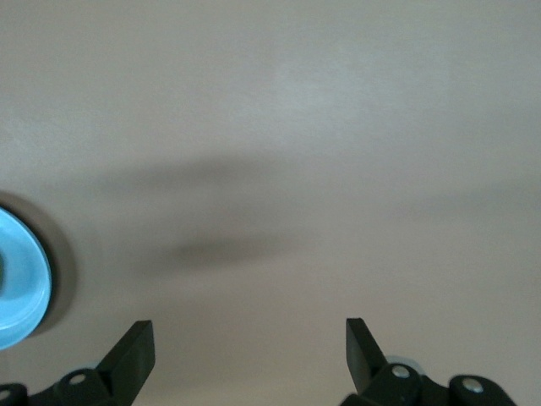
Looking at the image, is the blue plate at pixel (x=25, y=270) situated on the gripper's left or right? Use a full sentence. To center on the blue plate, the arm must translate left.
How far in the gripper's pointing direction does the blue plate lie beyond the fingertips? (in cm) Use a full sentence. Only counting the approach direction, the blue plate is forward of the fingertip plane by 23.3 centimetres.
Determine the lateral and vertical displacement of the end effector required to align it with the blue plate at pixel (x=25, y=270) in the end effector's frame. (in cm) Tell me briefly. Move 29.0 centimetres left and 4.8 centimetres down.
